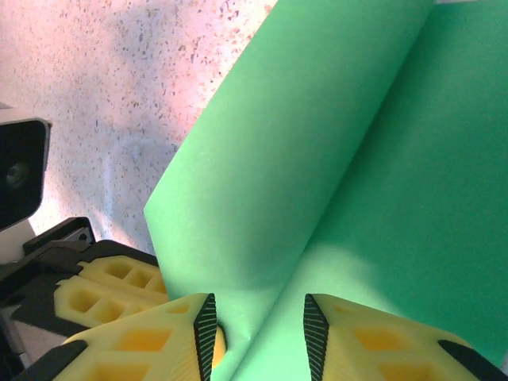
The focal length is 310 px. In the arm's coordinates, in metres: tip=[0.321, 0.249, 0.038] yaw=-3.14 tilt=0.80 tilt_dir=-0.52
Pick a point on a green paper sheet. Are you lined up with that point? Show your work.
Green paper sheet: pixel (235, 208)
Spot straight below the gripper: (314, 279)
Offset right in the picture ≈ -0.010 m
Offset up in the picture ≈ 0.029 m
Picture right, in the arm's axes = (cos(yaw), sin(yaw)) = (cos(-3.14), sin(-3.14)) = (-1.000, -0.002)
Picture up, in the arm's axes = (-sin(yaw), cos(yaw)) = (0.002, -1.000)
Move = offset right × picture right + offset up × picture up = -0.010 × (-1.000, -0.002) + 0.029 × (0.002, -1.000) = (0.010, -0.029) m
New position = tip + move = (0.321, 0.249) + (0.010, -0.029) = (0.331, 0.220) m
Distance to move = √(0.010² + (-0.029)²) = 0.031 m
Lined up (within 0.02 m)? 0.031 ≥ 0.02, so no
